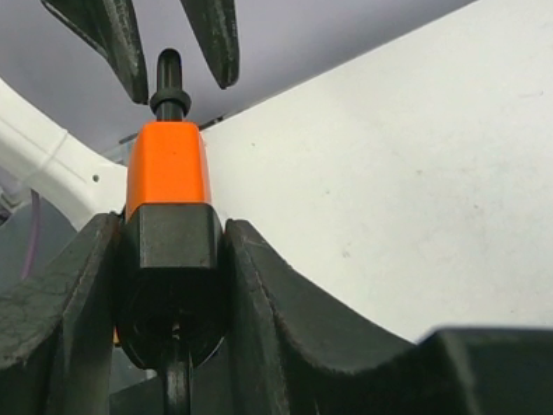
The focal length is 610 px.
(1) Farther one, pixel (536, 7) or pixel (230, 293)?
Solution: Pixel (536, 7) lies farther out.
(2) How much farther than pixel (240, 339) is pixel (461, 261) from the camera?
Solution: Something like 494 millimeters.
(3) Which sits closer to the camera, pixel (249, 286) or pixel (412, 281), in this frame?
Solution: Pixel (249, 286), I think.
(4) Guess how far pixel (513, 164) is from the lens.
Solution: 638 millimeters or so.
(5) How far apart are pixel (536, 7) and pixel (461, 261) in real space, point to point?
Solution: Estimated: 368 millimeters.
(6) Kindly provide the distance between pixel (513, 164) and pixel (249, 286).
Solution: Around 588 millimeters.
